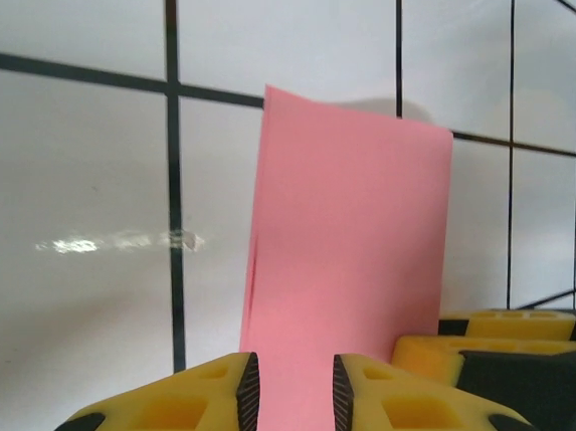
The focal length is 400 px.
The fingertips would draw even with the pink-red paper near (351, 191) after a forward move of 7.8 cm.
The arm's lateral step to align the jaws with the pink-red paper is 2.2 cm to the right.
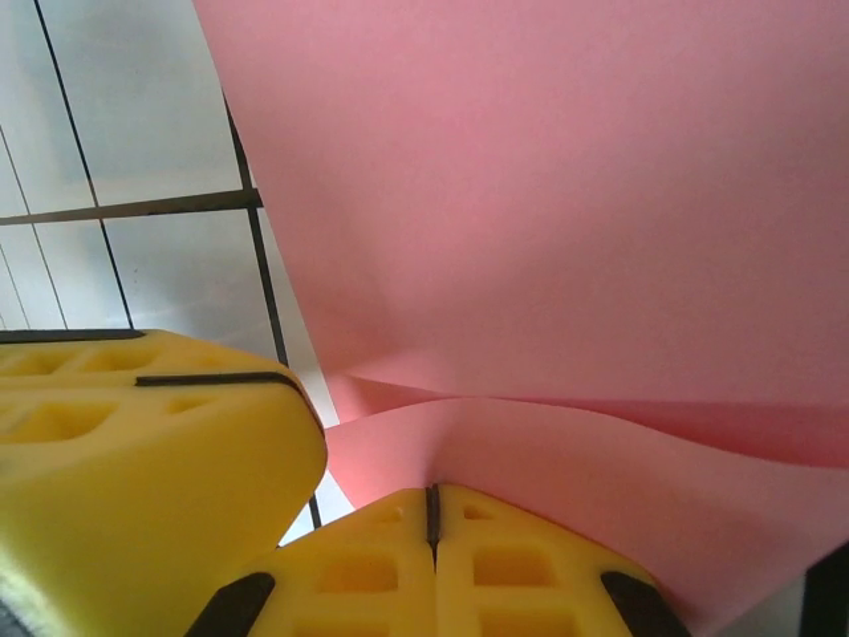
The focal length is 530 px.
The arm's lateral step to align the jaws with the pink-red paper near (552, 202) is 1.3 cm to the right.
